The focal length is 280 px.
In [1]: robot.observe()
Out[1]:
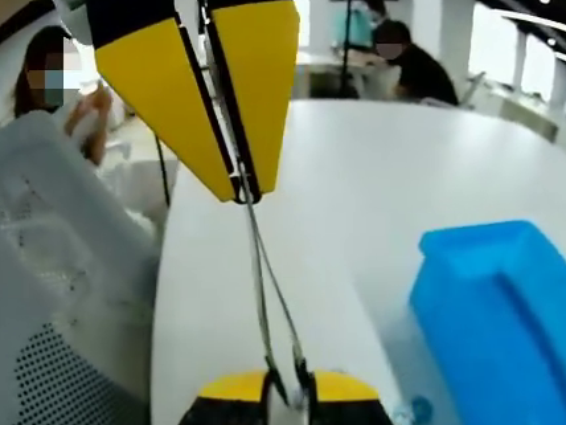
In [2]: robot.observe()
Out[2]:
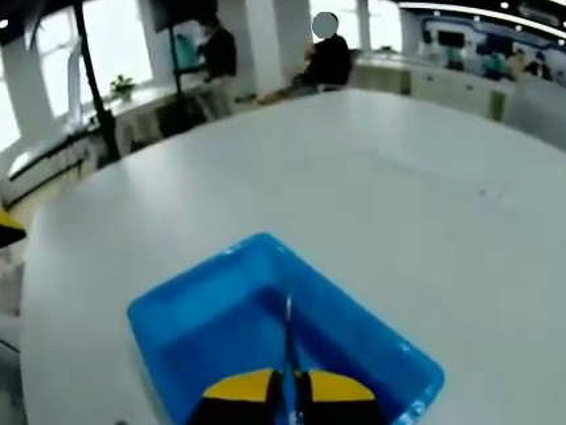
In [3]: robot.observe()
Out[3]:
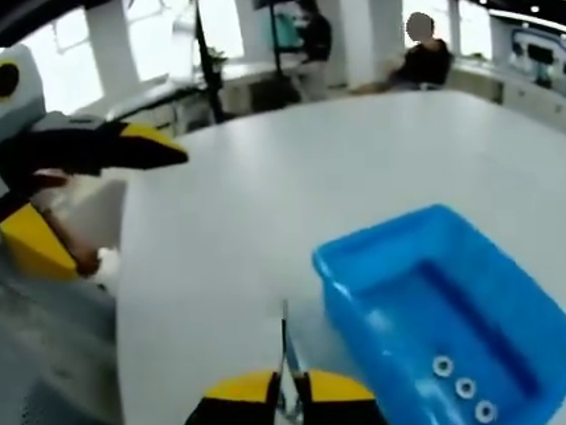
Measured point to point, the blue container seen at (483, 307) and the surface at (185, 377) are 0.22 m apart.
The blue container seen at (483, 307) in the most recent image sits 0.16 m from the camera.
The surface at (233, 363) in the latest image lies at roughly 0.17 m from the camera.
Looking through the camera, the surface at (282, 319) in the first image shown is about 0.16 m away.
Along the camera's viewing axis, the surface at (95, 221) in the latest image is 0.80 m out.
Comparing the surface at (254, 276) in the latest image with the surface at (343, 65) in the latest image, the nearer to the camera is the surface at (254, 276) in the latest image.
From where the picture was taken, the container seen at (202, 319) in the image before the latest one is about 0.21 m away.
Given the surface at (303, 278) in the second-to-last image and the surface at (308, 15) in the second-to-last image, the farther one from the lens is the surface at (308, 15) in the second-to-last image.
